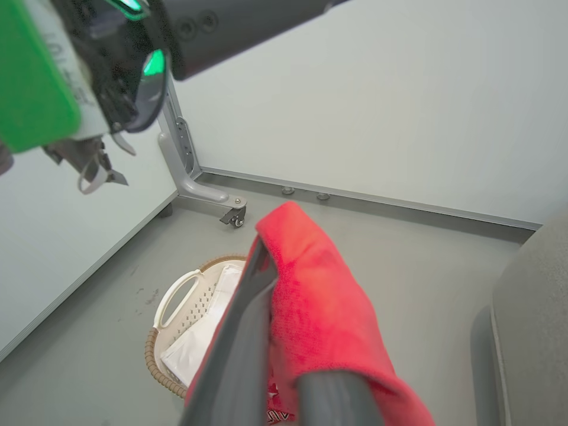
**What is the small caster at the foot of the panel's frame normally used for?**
Rolling the panel around

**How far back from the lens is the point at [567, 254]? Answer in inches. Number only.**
12.3

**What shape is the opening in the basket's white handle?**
A rounded, elongated oval

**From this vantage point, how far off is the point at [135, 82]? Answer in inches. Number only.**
3.2

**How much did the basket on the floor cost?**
Can't tell from the photo

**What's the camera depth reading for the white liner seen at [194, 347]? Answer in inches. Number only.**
18.1

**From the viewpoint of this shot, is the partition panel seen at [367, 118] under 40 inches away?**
yep

